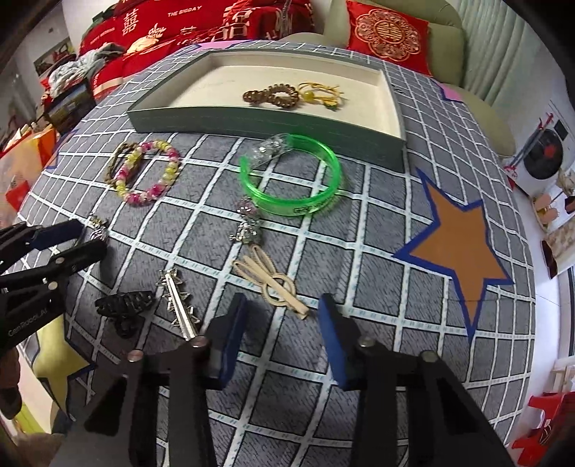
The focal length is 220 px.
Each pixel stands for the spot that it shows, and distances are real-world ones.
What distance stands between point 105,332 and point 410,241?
23.7 cm

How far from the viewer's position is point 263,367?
0.112 m

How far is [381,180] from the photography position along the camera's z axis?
0.170m

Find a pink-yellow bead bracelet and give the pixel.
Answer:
(150,172)

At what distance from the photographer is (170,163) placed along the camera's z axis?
0.549 feet

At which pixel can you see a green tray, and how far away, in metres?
(266,127), 0.172 metres

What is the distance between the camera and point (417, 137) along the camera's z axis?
0.205 metres

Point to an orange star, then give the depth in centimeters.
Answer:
[460, 244], 14.7 centimeters

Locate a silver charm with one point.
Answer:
(248, 222)

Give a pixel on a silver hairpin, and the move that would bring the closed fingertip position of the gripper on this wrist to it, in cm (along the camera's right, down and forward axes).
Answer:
(178, 301), offset (-6.5, -0.2, -0.7)

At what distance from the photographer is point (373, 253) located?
0.141 m

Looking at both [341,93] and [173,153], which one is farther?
[341,93]

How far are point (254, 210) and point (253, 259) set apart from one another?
0.116 ft

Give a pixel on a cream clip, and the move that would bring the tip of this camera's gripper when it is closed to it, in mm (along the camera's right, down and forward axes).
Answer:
(273, 283), offset (-6, -14, 2)

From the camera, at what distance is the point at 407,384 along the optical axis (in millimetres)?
63

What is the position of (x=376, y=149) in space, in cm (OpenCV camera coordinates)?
(8.0, -8.1, 16.2)

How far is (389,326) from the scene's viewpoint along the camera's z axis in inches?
4.80

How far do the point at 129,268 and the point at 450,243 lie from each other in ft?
0.839

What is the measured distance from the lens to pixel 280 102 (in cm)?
19.8

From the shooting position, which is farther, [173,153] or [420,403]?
[173,153]

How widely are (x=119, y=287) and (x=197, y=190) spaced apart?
9.7 cm

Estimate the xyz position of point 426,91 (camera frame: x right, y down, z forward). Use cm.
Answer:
(29.2, -31.2, 29.0)

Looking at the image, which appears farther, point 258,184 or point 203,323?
point 258,184
